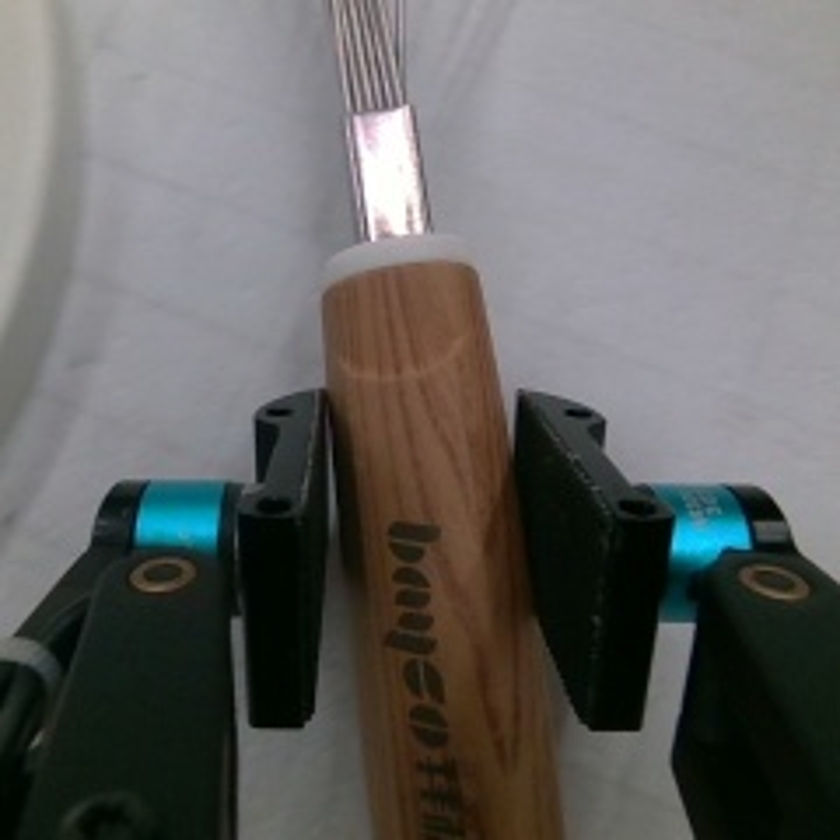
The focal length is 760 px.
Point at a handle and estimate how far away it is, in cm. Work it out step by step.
Pixel: (456, 708)
Edge pixels: (348, 565), (518, 546)
Size in the image = sqrt((518 - 348)**2 + (565 - 546)**2) = 171 px
Physical size ~ 1.9 cm
Depth = focal length * physical size / size in the image = 760 * 1.9 / 171 = 8.4 cm
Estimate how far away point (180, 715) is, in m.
0.05
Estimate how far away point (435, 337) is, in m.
0.09
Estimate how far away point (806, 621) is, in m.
0.06
